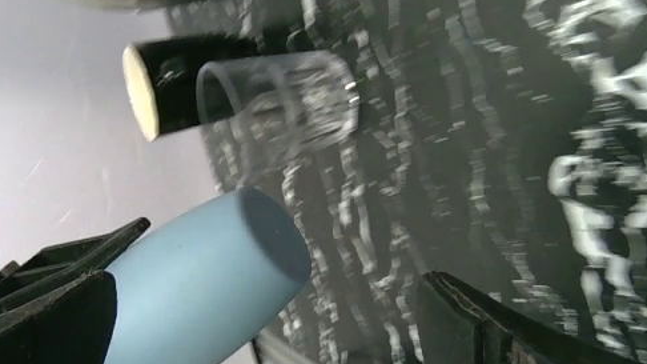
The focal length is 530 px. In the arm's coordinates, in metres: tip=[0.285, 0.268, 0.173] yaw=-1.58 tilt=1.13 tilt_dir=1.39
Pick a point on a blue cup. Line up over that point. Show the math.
Blue cup: at (209, 278)
Where the gripper would land: (628, 151)
Error right in the picture ≈ -0.055 m
Error up in the picture ≈ -0.053 m
Picture right, in the arm's axes = (cos(yaw), sin(yaw)) = (cos(-1.58), sin(-1.58)) = (-0.009, -1.000)
Picture up, in the arm's axes = (-sin(yaw), cos(yaw)) = (1.000, -0.009)
Move = error right × picture right + error up × picture up = -0.055 × (-0.009, -1.000) + (-0.053) × (1.000, -0.009) = (-0.053, 0.055) m
New position = tip + move = (0.285, 0.268) + (-0.053, 0.055) = (0.232, 0.323) m
Length of the move = √((-0.053)² + 0.055²) = 0.076 m
Lined up before moving (within 0.02 m)? 0.076 ≥ 0.02, so no
